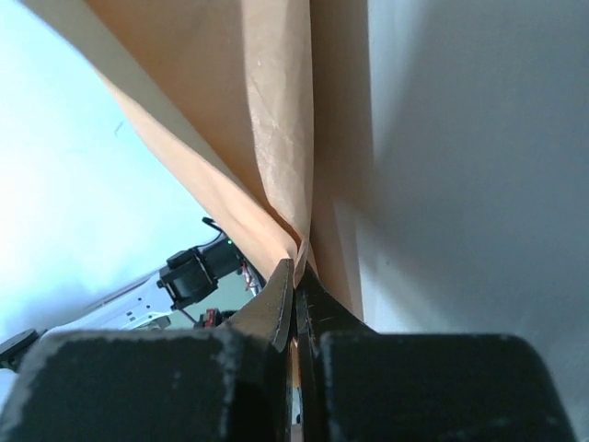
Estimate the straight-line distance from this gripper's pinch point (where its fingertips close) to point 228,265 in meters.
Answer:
0.52

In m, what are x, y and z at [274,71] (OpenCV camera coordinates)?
(-0.007, -0.047, 0.120)

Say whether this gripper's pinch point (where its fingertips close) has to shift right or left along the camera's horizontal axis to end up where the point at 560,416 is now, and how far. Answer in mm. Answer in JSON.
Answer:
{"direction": "right", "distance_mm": 23}

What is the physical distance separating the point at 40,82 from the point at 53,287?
498mm

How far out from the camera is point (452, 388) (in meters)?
0.03

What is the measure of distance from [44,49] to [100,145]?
192 mm

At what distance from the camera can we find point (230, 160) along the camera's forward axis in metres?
0.14

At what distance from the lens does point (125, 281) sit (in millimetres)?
964

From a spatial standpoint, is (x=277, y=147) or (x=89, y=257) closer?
(x=277, y=147)

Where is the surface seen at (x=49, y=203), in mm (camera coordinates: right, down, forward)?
(-524, -23, 756)

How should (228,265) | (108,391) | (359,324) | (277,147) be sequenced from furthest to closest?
1. (228,265)
2. (277,147)
3. (359,324)
4. (108,391)

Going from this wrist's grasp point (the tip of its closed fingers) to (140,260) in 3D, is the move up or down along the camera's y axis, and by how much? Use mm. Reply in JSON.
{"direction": "down", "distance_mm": 103}

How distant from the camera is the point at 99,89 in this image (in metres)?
0.68

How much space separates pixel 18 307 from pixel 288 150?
3.345 feet

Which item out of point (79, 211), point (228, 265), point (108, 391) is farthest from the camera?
point (79, 211)

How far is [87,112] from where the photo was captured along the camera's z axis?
696 mm

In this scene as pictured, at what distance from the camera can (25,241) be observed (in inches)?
30.64

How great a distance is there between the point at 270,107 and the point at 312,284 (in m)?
0.06

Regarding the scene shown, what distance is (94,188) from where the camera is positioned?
786 millimetres

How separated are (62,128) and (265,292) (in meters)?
0.76

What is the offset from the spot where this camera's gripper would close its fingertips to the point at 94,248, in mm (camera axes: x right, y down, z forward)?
(-489, 65, 716)

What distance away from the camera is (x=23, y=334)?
550mm

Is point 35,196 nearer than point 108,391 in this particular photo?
No

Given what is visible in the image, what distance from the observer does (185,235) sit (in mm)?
976

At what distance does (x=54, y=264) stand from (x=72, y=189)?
0.691ft

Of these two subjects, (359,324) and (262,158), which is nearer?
(359,324)

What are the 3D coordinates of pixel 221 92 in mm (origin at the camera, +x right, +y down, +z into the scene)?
(-29, -47, 138)
